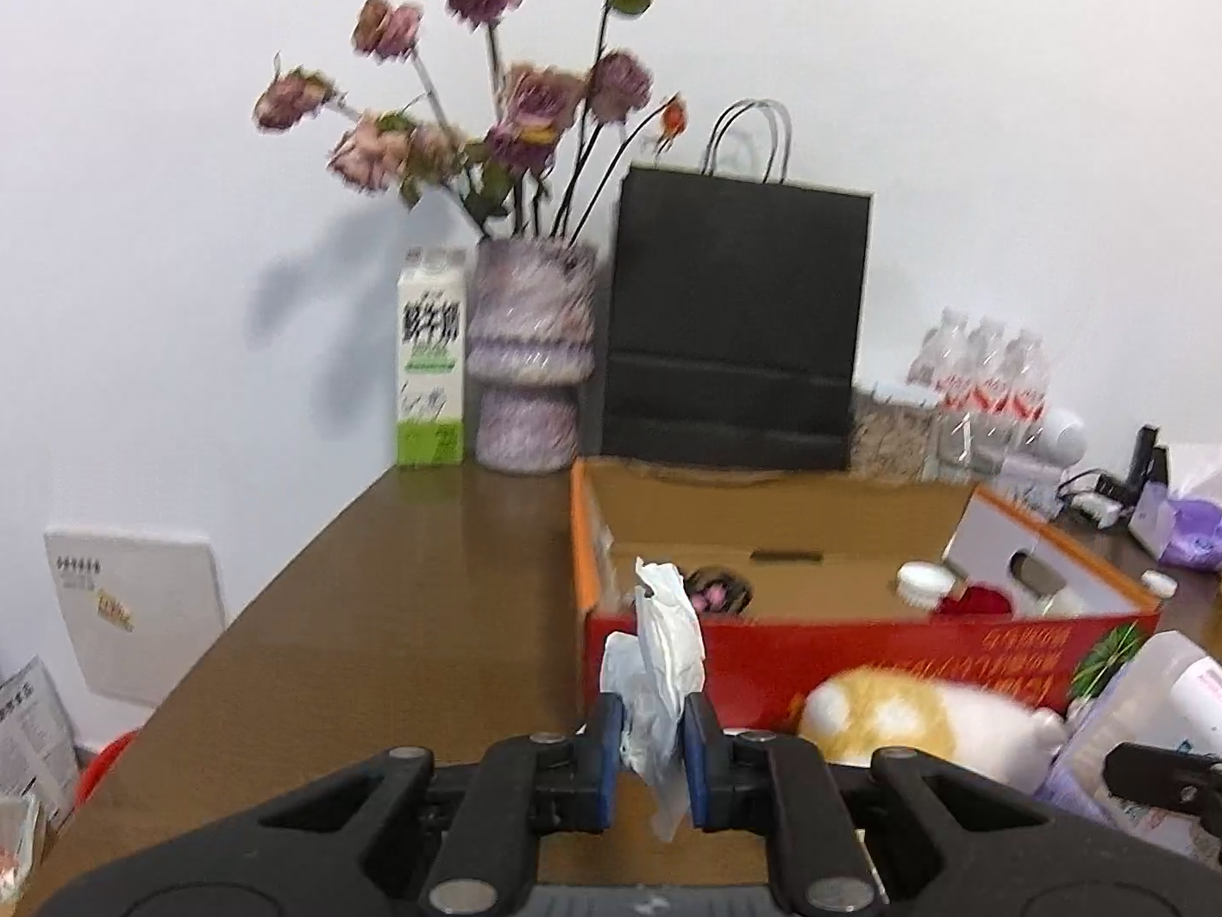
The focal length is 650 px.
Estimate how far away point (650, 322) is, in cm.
61.2
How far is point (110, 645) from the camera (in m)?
0.834
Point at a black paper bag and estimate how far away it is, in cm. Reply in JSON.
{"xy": [737, 285], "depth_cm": 60.3}
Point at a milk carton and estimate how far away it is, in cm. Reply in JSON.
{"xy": [431, 304], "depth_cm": 60.2}
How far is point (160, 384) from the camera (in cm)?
69.4
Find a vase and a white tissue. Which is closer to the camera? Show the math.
Vase: at (531, 320), depth ≈ 58.9 cm
White tissue: at (661, 656), depth ≈ 14.4 cm
Comparison: 14.4 < 58.9
Closer: white tissue
